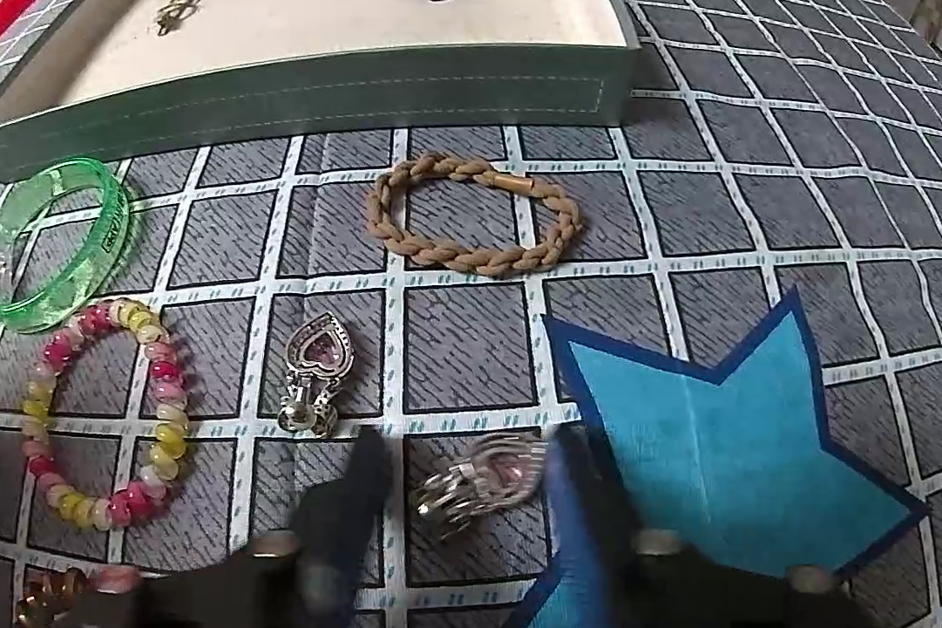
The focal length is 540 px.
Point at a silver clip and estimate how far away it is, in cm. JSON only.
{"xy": [477, 486], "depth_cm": 12.5}
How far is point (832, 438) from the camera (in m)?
0.13
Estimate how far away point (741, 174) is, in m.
0.18
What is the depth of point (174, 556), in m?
0.11
